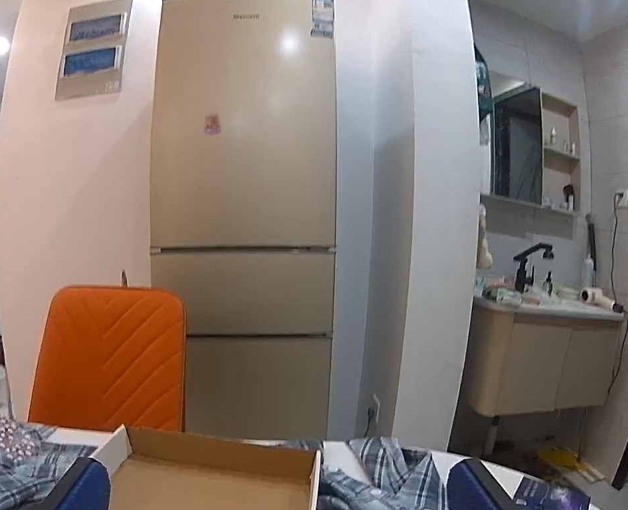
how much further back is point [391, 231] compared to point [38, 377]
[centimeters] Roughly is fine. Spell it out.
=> seventy-five centimetres
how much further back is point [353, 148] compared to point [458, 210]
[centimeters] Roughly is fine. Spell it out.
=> forty centimetres
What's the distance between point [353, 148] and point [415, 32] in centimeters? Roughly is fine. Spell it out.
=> fifty-eight centimetres
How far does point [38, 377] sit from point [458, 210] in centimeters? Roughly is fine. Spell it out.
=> one hundred twenty-five centimetres
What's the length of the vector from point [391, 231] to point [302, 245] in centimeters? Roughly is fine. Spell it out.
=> forty-four centimetres
